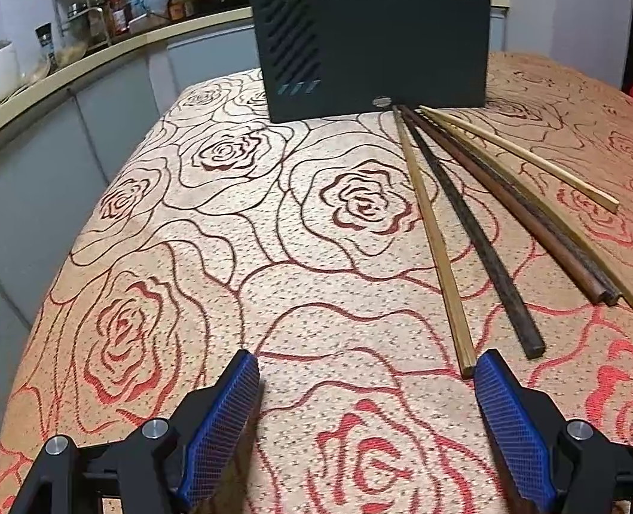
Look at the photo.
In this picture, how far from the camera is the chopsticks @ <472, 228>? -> ~17.1cm
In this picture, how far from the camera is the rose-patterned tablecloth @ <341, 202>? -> ~20.8cm
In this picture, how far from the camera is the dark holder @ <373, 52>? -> ~27.8cm
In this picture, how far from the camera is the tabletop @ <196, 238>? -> ~20.2cm
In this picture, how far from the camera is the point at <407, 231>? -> ~18.0cm
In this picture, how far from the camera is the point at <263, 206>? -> ~21.6cm
